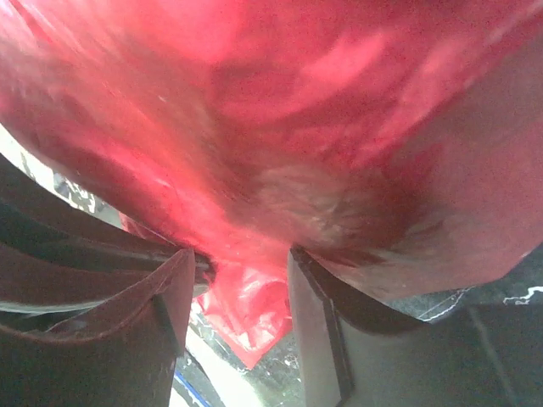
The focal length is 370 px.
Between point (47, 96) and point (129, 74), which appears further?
point (47, 96)

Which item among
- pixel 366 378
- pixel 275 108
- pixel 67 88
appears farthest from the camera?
pixel 67 88

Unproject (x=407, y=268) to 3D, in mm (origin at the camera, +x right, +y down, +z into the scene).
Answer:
(45, 22, 125)

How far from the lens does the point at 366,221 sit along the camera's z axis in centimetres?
11.7

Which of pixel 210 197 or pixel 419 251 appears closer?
pixel 419 251

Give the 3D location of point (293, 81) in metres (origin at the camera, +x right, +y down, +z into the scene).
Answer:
(0.005, -0.032, 0.097)

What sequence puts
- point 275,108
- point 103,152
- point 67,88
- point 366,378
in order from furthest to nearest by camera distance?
1. point 103,152
2. point 67,88
3. point 275,108
4. point 366,378

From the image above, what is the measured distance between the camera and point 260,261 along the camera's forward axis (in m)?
0.177

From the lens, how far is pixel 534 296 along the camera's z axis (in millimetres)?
114

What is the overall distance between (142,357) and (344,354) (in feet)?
0.135

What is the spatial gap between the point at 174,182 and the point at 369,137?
87 mm

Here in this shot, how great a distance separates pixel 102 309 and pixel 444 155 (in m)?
0.088

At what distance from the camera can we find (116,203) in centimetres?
17.2

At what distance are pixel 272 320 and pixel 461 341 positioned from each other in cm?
15.9

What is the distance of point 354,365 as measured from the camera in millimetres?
64

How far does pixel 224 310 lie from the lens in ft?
0.672

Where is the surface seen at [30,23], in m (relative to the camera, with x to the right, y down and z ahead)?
(-0.077, -0.058, 0.112)

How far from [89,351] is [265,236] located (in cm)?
10.8

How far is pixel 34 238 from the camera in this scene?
0.463 ft

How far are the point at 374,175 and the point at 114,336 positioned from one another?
7.6cm

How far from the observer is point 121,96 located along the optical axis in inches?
4.69

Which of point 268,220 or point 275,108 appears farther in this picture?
point 268,220

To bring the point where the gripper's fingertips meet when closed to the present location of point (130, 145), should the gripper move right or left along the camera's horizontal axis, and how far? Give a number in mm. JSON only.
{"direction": "left", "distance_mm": 37}

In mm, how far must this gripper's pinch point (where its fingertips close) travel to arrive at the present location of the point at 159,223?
49

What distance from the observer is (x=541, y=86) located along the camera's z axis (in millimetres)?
74

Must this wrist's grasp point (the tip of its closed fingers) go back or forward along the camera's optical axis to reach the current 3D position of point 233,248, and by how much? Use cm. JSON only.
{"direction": "forward", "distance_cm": 2.9}

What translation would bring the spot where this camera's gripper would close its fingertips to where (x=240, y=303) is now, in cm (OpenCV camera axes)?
(0.2, 3.5, 4.9)
